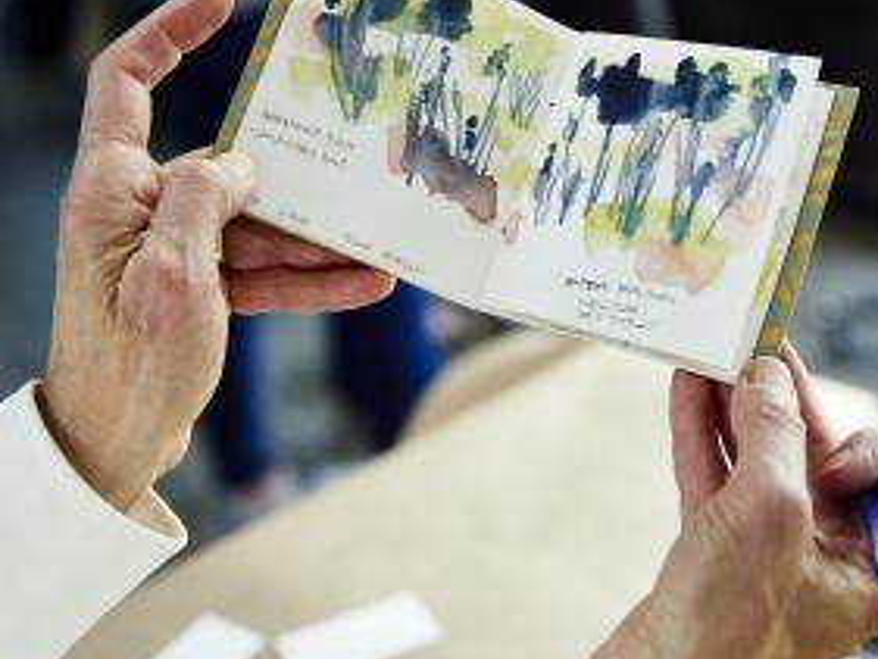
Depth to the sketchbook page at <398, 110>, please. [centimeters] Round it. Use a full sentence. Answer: Looking through the camera, the sketchbook page at <398, 110> is about 79 cm away.
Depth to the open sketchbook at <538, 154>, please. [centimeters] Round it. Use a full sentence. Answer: Looking through the camera, the open sketchbook at <538, 154> is about 78 cm away.
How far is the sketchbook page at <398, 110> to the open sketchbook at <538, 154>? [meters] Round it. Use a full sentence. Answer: The estimated distance from the open sketchbook at <538, 154> to the sketchbook page at <398, 110> is 0.05 m.
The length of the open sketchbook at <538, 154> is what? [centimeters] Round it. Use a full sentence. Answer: Along its longest axis, the open sketchbook at <538, 154> measures 19 cm.
